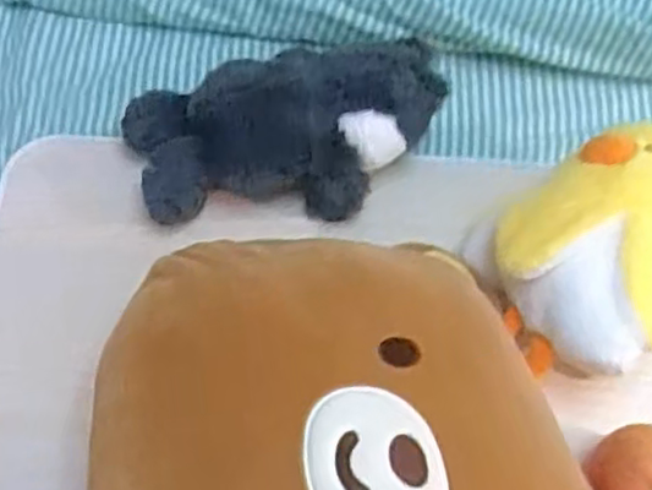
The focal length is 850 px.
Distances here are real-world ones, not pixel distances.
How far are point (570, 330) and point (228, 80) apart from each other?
339mm

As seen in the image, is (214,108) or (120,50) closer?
(214,108)

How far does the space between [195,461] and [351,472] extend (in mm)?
91

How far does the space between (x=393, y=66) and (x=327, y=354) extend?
12.87 inches

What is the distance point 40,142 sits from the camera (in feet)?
2.571

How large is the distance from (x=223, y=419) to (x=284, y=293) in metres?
0.091

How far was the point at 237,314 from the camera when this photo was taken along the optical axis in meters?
0.520

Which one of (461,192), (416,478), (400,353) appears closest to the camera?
(416,478)

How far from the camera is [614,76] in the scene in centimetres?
82.8

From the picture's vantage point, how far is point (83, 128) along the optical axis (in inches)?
32.15

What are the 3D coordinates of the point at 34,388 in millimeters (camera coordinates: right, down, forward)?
(-234, 116, 673)

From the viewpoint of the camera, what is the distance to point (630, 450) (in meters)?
0.619

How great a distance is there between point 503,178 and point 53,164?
411mm

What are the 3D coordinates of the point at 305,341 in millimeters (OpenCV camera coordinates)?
(-12, 57, 501)

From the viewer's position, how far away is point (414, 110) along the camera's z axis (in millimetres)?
734

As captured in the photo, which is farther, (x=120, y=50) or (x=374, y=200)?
(x=120, y=50)

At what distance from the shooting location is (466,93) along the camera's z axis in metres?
0.842

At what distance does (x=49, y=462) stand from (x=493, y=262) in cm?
38.6

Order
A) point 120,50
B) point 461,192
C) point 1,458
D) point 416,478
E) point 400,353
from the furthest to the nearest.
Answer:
point 120,50
point 461,192
point 1,458
point 400,353
point 416,478

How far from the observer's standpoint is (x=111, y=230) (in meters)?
0.758

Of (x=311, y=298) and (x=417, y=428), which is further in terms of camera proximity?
(x=311, y=298)

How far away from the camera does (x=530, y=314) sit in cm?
64.9

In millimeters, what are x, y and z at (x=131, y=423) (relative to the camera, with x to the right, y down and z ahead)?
(-116, 106, 500)
